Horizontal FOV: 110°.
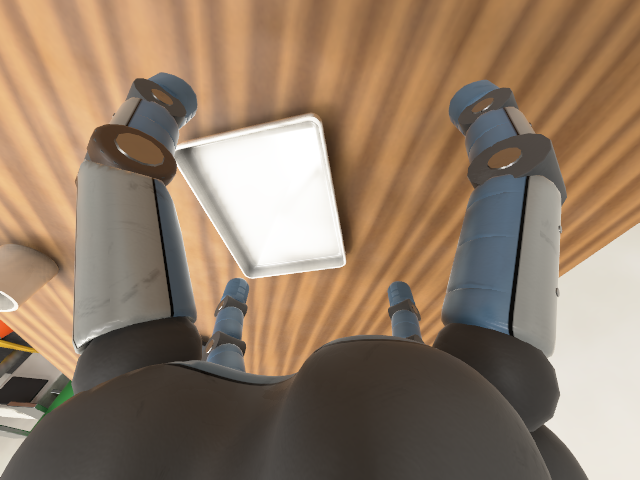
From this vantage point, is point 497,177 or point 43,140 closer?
point 497,177

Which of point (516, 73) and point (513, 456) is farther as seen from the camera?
point (516, 73)

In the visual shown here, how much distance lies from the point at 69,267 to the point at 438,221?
523 millimetres

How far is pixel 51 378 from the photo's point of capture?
2.274 metres

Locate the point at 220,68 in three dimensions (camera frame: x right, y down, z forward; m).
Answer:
(-0.080, -0.138, 0.180)

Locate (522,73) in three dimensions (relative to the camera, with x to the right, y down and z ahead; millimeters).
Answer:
(162, -133, 180)

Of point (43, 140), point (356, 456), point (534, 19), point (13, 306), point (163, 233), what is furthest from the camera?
point (13, 306)

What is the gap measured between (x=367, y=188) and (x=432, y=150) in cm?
7.1

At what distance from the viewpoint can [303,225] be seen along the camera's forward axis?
275mm

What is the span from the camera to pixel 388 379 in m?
0.029

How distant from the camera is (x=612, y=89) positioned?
0.185 m

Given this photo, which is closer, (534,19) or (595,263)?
(534,19)

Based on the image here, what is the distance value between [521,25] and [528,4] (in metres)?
0.011

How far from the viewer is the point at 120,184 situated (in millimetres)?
61

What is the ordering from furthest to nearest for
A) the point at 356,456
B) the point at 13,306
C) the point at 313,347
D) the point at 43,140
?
the point at 313,347
the point at 13,306
the point at 43,140
the point at 356,456

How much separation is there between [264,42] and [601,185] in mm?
360

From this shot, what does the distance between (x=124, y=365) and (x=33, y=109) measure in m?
0.305

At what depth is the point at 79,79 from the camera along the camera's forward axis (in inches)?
7.34

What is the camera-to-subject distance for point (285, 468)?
2.6 centimetres

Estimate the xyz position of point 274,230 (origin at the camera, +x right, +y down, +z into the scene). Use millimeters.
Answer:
(-57, -12, 280)

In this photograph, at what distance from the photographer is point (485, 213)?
6.4 centimetres

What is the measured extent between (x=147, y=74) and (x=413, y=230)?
30.2 cm

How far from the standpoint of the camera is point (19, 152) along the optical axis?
8.89 inches
